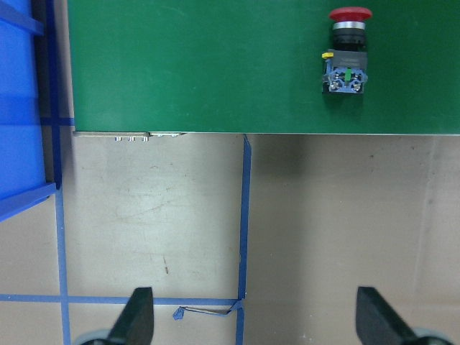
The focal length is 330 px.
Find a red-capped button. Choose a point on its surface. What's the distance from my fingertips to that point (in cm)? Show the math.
Where the fingertips would meet: pixel (257, 293), depth ≈ 16.0 cm
Red-capped button: pixel (343, 14), depth ≈ 31.9 cm
Forward = object depth - fingertip depth = 31.9 - 16.0 = 15.9 cm
Right of the fingertips ≈ 9.5 cm
Down from the fingertips ≈ -21.1 cm
Total distance = sqrt(forward^2 + right^2 + down^2) = sqrt(15.9^2 + 9.5^2 + (-21.1)^2) = 28.1 cm
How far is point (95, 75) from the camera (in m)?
0.338
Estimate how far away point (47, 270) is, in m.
0.445
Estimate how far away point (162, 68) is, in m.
0.339
